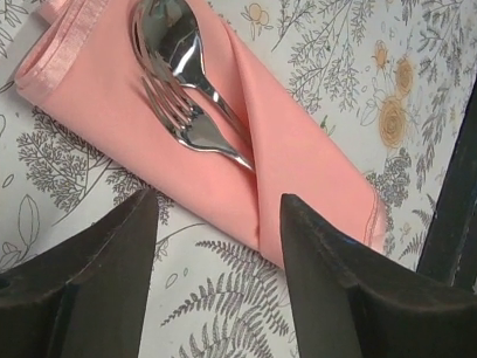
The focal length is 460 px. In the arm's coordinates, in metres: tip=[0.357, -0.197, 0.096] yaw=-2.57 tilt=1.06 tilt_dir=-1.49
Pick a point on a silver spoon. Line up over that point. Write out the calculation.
Silver spoon: at (166, 25)
Where the gripper would land: (109, 185)
Gap right in the picture ≈ 0.018 m
Gap up in the picture ≈ 0.073 m
Picture right, in the arm's axes = (cos(yaw), sin(yaw)) = (cos(-2.57), sin(-2.57)) = (-0.841, -0.541)
Picture up, in the arm's axes = (-sin(yaw), cos(yaw)) = (0.541, -0.841)
Move = gap right · picture right + gap up · picture up = 0.018 · (-0.841, -0.541) + 0.073 · (0.541, -0.841) = (0.024, -0.071) m
New position = tip + move = (0.357, -0.197) + (0.024, -0.071) = (0.381, -0.268) m
Distance to move = √(0.024² + (-0.071)²) = 0.075 m
Lined up before moving (within 0.02 m)? 0.075 ≥ 0.02, so no
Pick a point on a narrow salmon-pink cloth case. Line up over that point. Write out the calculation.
Narrow salmon-pink cloth case: at (81, 73)
Where the gripper would land: (109, 185)
Gap right in the picture ≈ -0.021 m
Gap up in the picture ≈ 0.047 m
Picture right, in the arm's axes = (cos(yaw), sin(yaw)) = (cos(-2.57), sin(-2.57)) = (-0.841, -0.541)
Picture up, in the arm's axes = (-sin(yaw), cos(yaw)) = (0.541, -0.841)
Move = gap right · picture right + gap up · picture up = -0.021 · (-0.841, -0.541) + 0.047 · (0.541, -0.841) = (0.043, -0.028) m
New position = tip + move = (0.357, -0.197) + (0.043, -0.028) = (0.400, -0.225) m
Distance to move = √(0.043² + (-0.028)²) = 0.051 m
Lined up before moving (within 0.02 m)? 0.051 ≥ 0.02, so no
